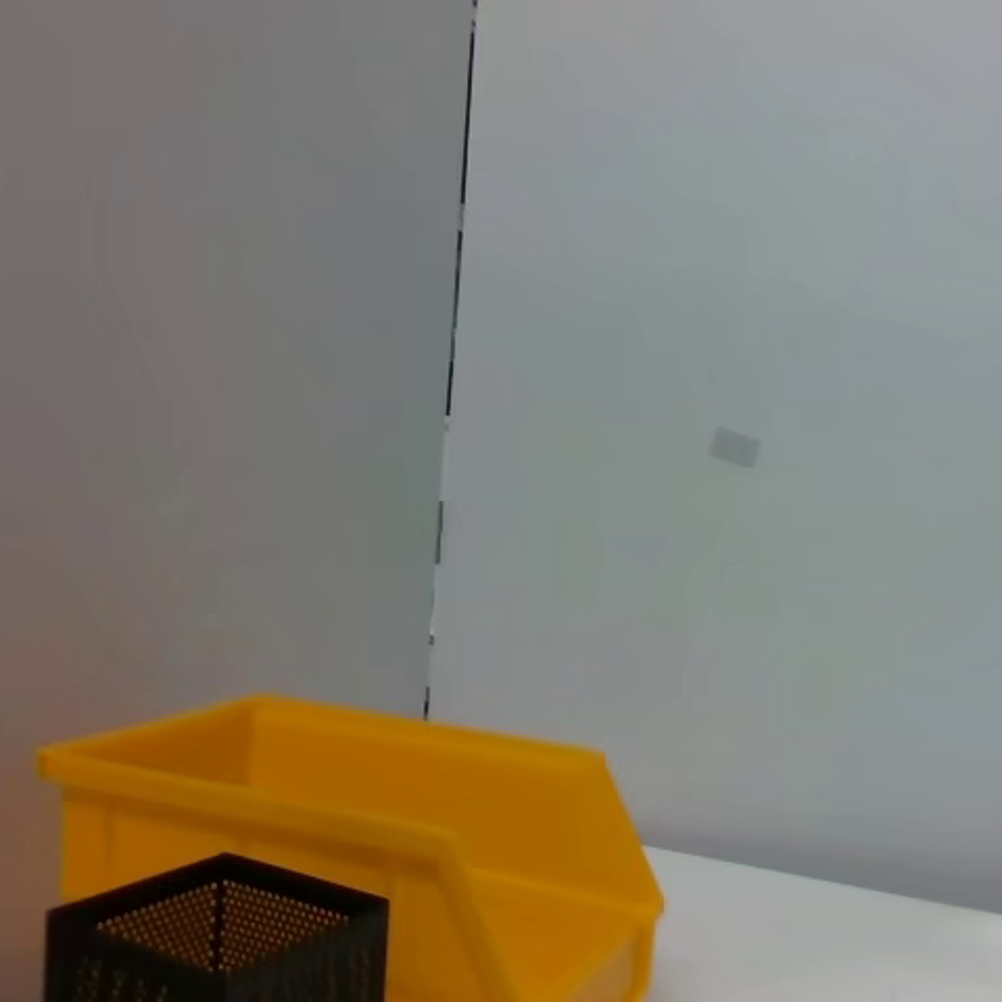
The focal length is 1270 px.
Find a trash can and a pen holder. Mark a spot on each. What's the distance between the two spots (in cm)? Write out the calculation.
Trash can: at (355, 815), depth ~ 44.4 cm
Pen holder: at (218, 938), depth ~ 42.5 cm
Gap across the image ~ 5.5 cm
Depth gap = 44.4 - 42.5 = 1.9 cm
Total distance = sqrt(gap across the image**2 + depth gap**2) = sqrt(5.5**2 + 1.9**2) = 5.8 cm
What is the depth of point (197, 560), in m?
0.634
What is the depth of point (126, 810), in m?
0.482
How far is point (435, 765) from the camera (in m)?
0.576
